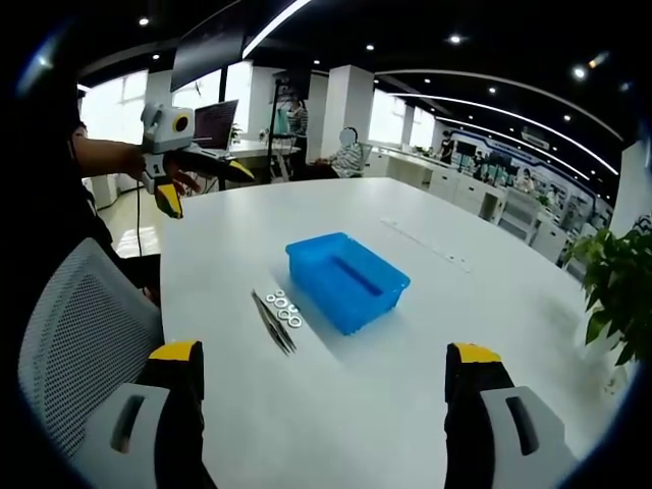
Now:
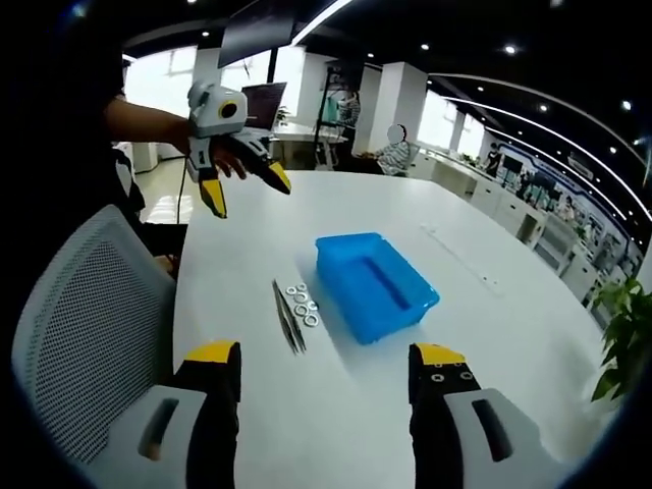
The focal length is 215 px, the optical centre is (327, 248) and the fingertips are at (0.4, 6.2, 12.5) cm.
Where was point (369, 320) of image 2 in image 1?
[348, 312]
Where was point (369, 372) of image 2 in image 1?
[354, 359]
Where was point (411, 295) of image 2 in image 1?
[383, 284]
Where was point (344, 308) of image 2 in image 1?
[323, 305]
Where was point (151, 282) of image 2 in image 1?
[137, 312]
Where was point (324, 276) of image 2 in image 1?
[298, 280]
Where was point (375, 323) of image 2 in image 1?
[354, 314]
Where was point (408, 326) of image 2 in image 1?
[385, 312]
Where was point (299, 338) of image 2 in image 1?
[287, 339]
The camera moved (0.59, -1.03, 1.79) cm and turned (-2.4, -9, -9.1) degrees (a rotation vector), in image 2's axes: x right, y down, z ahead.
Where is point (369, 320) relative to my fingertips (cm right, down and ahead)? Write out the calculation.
Same point in image 1: (348, 312)
Lens distortion: too large to triangulate
Depth by eye ≈ 21.8 cm
Right of the camera ≈ 4.4 cm
Down from the camera ≈ 7.6 cm
From the fingertips = (right, down, depth) - fingertips = (4.4, 7.6, 21.8) - (0.4, 6.2, 12.5) = (4.0, 1.4, 9.3) cm
Would closing now pinch that exact spot? no
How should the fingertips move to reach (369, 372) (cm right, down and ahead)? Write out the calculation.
Same point in image 1: (354, 359)
Lens distortion: too large to triangulate
Depth by eye ≈ 21.6 cm
Right of the camera ≈ 4.8 cm
Down from the camera ≈ 14.2 cm
From the fingertips = (right, down, depth) - fingertips = (4.8, 14.2, 21.6) - (0.4, 6.2, 12.5) = (4.4, 8.0, 9.1) cm
Would closing now pinch that exact spot? no
